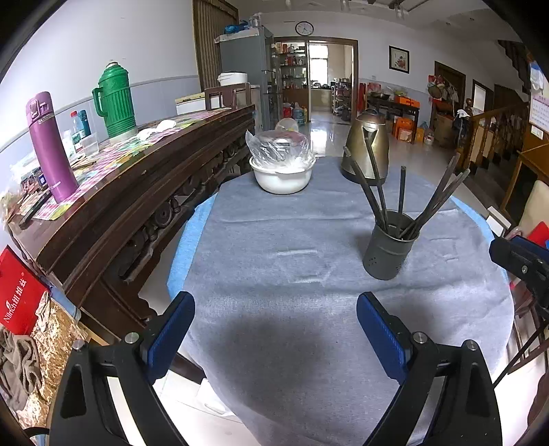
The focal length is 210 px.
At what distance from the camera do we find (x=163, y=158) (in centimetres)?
38.1

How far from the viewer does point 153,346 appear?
0.062 metres

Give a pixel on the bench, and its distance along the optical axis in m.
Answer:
(275, 247), 0.415 m

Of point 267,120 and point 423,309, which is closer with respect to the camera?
point 423,309

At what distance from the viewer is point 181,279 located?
36.1 centimetres

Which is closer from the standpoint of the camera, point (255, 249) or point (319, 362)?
point (319, 362)

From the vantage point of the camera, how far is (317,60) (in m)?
3.375

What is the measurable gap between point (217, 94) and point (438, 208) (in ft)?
5.509

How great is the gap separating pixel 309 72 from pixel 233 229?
4588 mm

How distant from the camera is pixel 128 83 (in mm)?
483

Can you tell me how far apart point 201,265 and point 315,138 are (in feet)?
10.180

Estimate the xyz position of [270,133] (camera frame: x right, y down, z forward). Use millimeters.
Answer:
(-10, -269, 511)

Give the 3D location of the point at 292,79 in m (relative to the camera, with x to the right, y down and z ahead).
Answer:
(0.390, -3.294, 3.552)

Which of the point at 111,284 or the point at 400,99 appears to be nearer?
the point at 111,284

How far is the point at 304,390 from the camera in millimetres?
216

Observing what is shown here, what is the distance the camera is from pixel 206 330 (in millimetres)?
286

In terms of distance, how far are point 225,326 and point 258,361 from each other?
0.075 metres

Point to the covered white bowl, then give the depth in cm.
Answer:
[282,172], 49.3 cm

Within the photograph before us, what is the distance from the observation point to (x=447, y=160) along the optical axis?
8.421 ft
